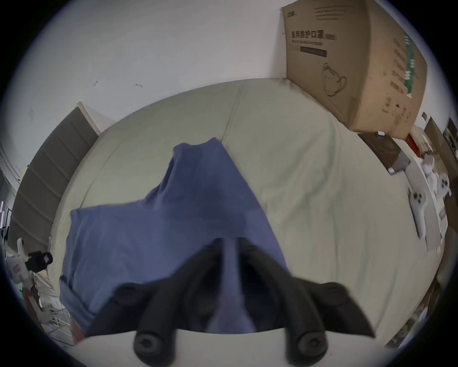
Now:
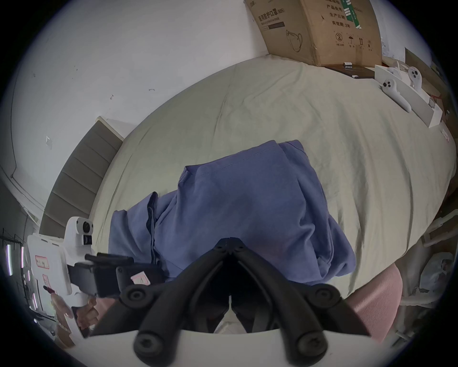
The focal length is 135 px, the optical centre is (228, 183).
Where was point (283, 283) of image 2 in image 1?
on the gripper
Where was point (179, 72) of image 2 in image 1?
[174, 71]
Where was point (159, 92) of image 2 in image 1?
[147, 90]
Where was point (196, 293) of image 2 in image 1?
on the gripper
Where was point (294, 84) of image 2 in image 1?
[326, 175]
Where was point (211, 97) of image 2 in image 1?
[198, 139]
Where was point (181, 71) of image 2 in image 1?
[177, 71]
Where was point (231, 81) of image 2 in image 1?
[233, 114]
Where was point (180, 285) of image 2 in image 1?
on the gripper
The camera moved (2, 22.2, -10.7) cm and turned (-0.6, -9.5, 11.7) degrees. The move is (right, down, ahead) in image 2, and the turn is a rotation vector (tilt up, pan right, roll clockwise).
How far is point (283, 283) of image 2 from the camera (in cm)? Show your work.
In image 1: it moves with the camera, so can't triangulate
Depth ≈ 5.2 cm
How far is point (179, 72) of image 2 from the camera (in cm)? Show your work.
In image 1: (174, 71)
Lens distortion: too large to triangulate
Depth ≈ 71.8 cm
